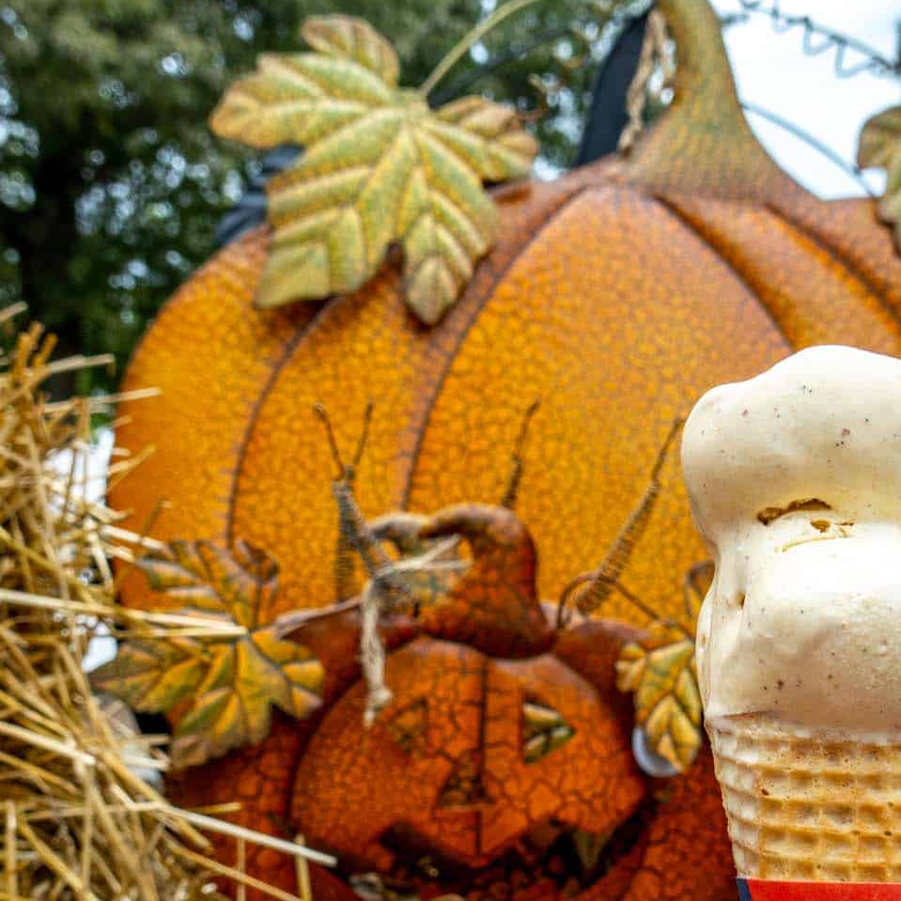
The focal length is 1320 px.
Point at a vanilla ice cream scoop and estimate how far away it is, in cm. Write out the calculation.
Pixel: (845, 546)
Endpoints: (806, 349), (879, 727)
Size in the image = √((879 - 806)² + (727 - 349)²) = 385 px
Physical size ≈ 9.1 cm
Distance from the camera = focal length × physical size / size in the image = 1320 × 9.1 / 385 = 31.2 cm
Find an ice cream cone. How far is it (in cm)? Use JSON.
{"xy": [854, 800], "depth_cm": 31.8}
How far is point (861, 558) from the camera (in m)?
0.306
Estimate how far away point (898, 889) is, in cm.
31.8
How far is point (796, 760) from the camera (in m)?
0.319
